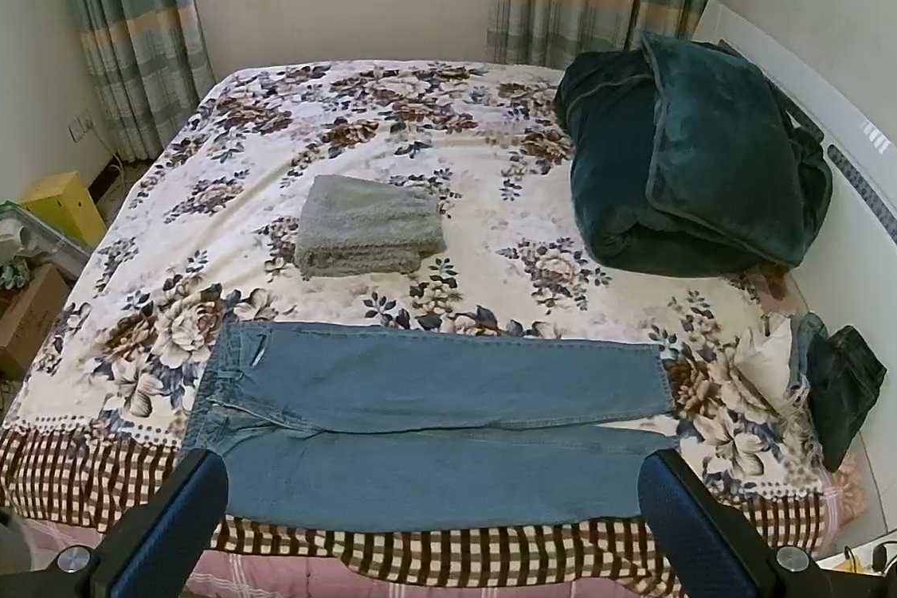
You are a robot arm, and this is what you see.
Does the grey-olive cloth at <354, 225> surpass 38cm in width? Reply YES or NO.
NO.

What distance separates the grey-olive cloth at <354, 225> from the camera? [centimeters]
95.6cm.

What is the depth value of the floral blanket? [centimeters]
100.4cm.

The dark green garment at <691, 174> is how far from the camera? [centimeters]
86.6cm.

